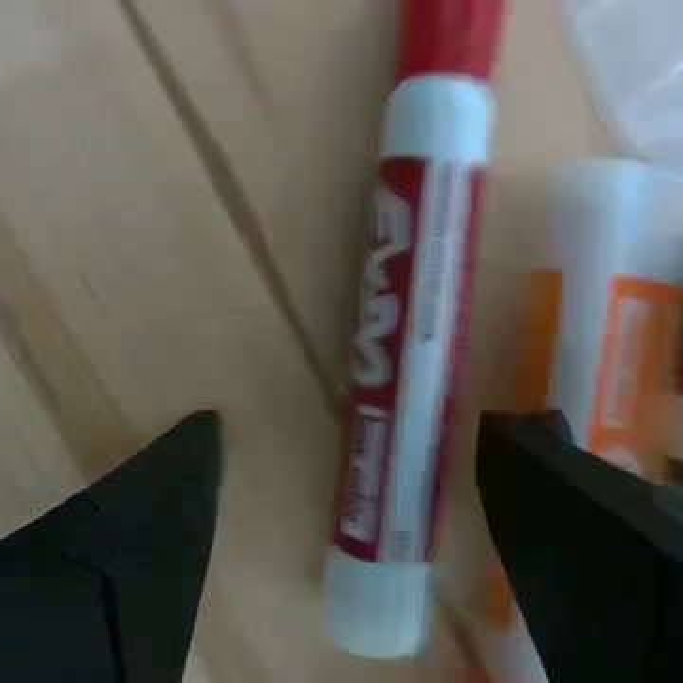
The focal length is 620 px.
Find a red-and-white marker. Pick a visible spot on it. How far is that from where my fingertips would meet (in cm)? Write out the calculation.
Where the fingertips would meet: pixel (360, 440), depth ≈ 10.9 cm
Red-and-white marker: pixel (437, 150), depth ≈ 9.5 cm
Forward = object depth - fingertip depth = 9.5 - 10.9 = -1.4 cm
Right of the fingertips ≈ 1.1 cm
Down from the fingertips ≈ -4.7 cm
Straight-line distance = sqrt(forward^2 + right^2 + down^2) = sqrt((-1.4)^2 + 1.1^2 + (-4.7)^2) = 5.0 cm
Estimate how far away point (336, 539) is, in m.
0.102
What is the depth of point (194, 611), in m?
0.089
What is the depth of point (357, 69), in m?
0.106
